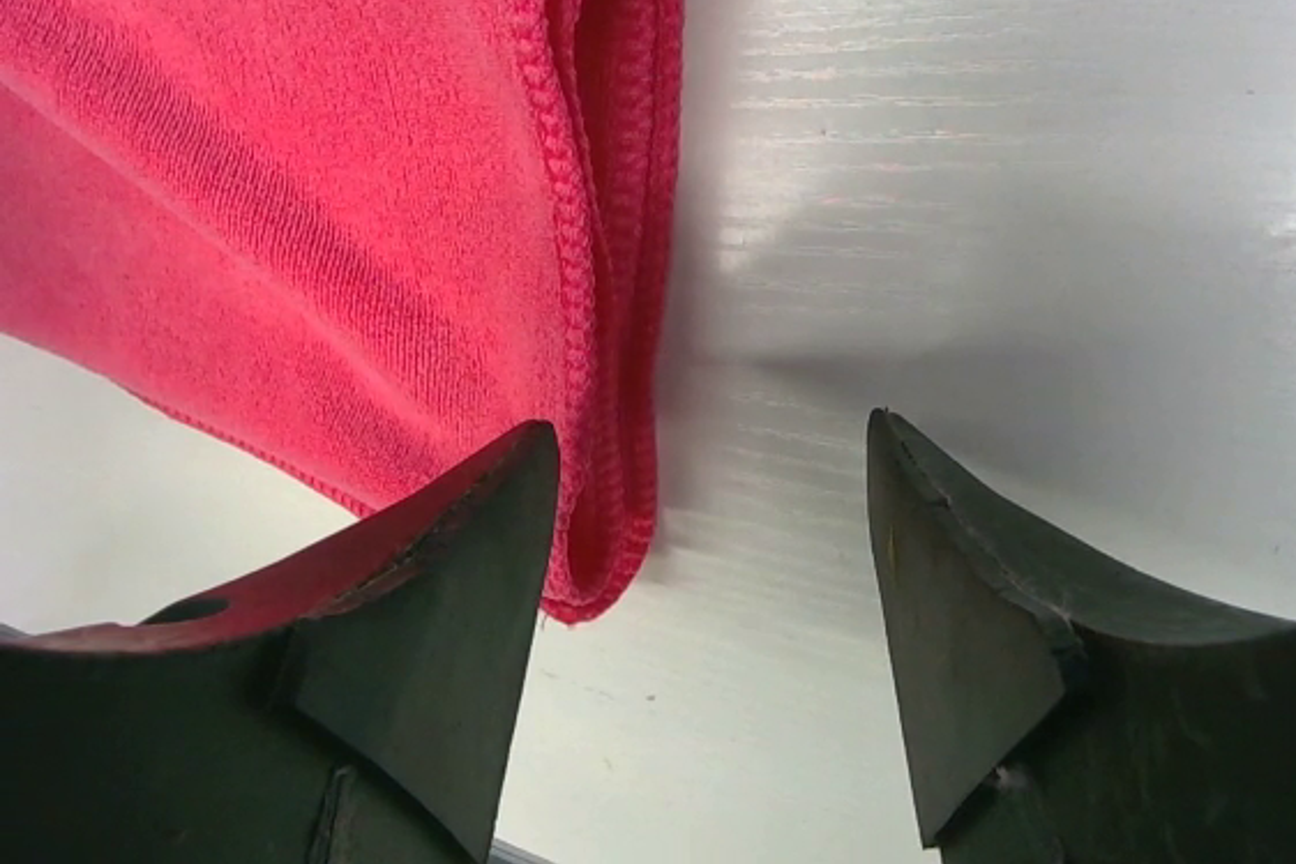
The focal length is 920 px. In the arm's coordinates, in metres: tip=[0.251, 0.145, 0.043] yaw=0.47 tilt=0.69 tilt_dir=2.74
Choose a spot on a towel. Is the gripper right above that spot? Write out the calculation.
Towel: pixel (277, 61)
Where the gripper would land: (751, 402)
Error right in the image ≈ -0.085 m
Error up in the image ≈ 0.058 m
Image right, in the arm's axes = (cos(yaw), sin(yaw)) = (cos(0.47), sin(0.47)) = (0.892, 0.453)
Image up, in the arm's axes = (-sin(yaw), cos(yaw)) = (-0.453, 0.892)
Move = error right × image right + error up × image up = -0.085 × (0.892, 0.453) + 0.058 × (-0.453, 0.892) = (-0.102, 0.013) m
Goal = tip + move = (0.251, 0.145) + (-0.102, 0.013) = (0.149, 0.158) m
Length of the move = √((-0.102)² + 0.013²) = 0.103 m
Lined up (within 0.02 m)? 0.103 ≥ 0.02, so no
